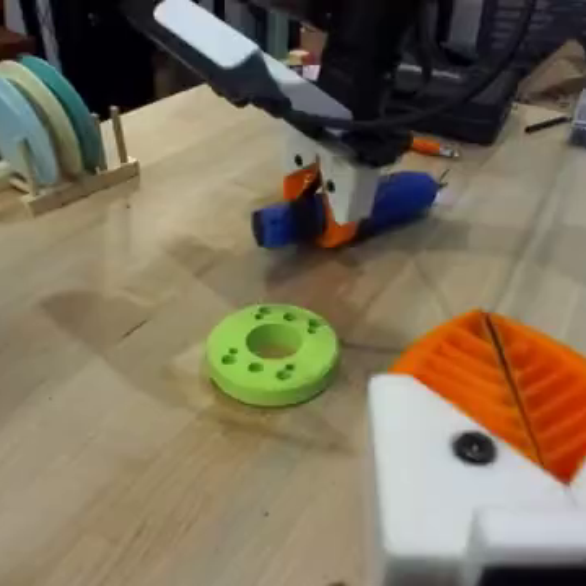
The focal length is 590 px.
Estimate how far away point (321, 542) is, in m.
0.308
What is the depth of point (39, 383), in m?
0.385
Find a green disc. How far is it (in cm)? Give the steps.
Location: (274, 341)
Opposite edges: (207, 355), (337, 355)
Span in the image = 337 - 207 = 130 px
Actual span: about 8.5 cm
Depth = focal length * actual span / span in the image = 590 * 8.5 / 130 = 38.6 cm
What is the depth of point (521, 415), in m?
0.131
